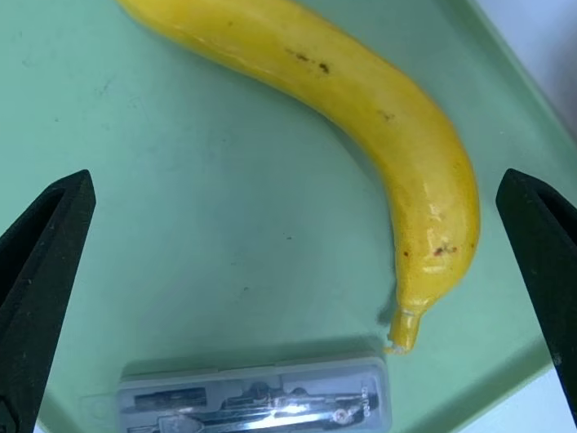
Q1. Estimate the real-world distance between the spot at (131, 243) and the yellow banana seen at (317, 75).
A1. 115 mm

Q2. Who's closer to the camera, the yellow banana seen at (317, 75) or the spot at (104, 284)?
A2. The yellow banana seen at (317, 75)

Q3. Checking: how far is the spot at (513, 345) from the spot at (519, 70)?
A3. 126 mm

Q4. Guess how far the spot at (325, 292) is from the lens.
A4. 249 mm

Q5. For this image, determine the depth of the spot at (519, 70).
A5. 233 mm

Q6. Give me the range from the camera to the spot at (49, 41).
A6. 227 mm

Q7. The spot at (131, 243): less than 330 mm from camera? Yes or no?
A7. Yes

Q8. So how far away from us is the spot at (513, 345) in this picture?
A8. 258 mm

